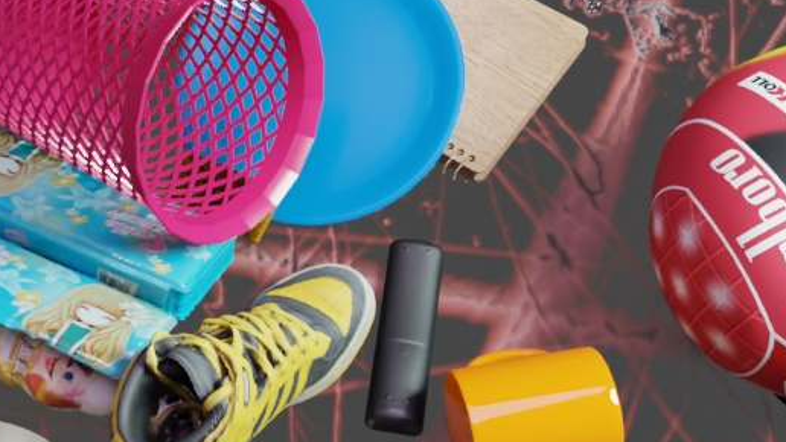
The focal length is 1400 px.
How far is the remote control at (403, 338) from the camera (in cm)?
98.5
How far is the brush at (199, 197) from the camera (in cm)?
105.6
